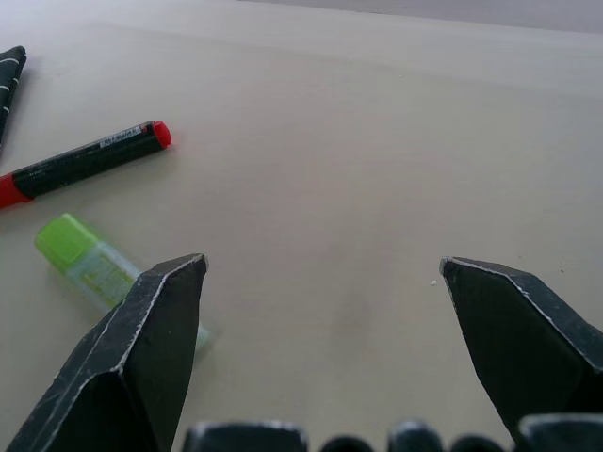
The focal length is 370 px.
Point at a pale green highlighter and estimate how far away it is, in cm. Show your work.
Pixel: (76, 251)
Edge pixels: (68, 278), (104, 241)
Apparent span = √((104 − 68)² + (278 − 241)²) = 52 px
Actual span ≈ 2.4 cm
Depth = focal length × actual span ÷ apparent span = 370 × 2.4 ÷ 52 = 17.1 cm
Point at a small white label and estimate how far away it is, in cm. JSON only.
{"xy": [135, 131], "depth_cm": 22.0}
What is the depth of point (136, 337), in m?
0.060
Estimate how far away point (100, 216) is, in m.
0.202
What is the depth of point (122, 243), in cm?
18.9
